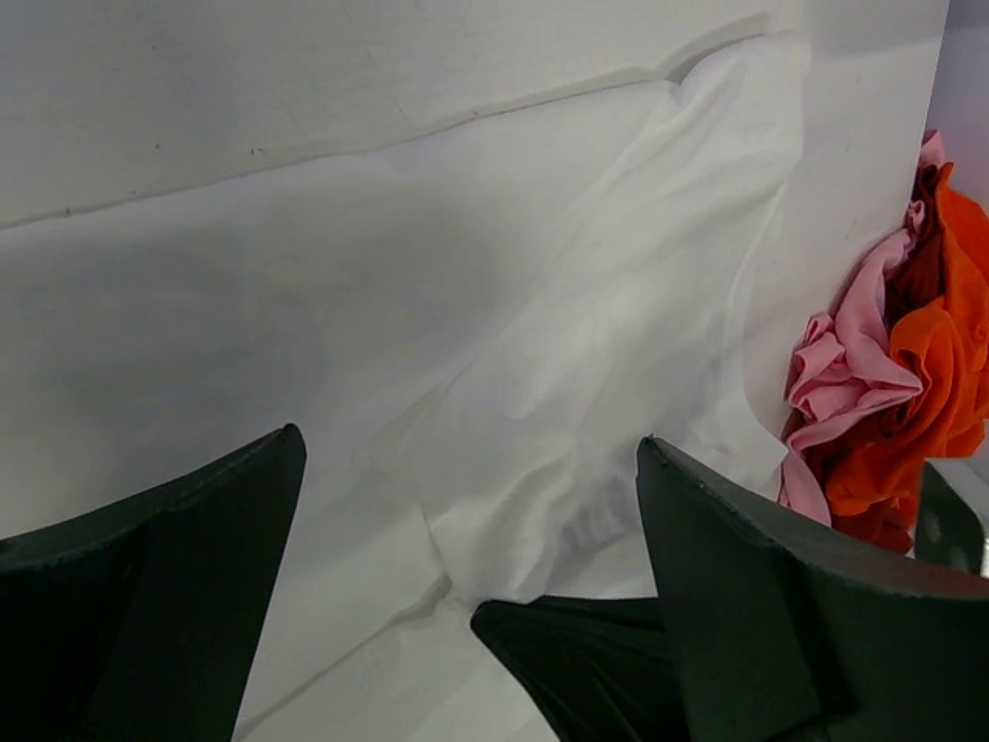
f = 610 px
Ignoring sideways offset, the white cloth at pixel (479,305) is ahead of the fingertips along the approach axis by seven centimetres.
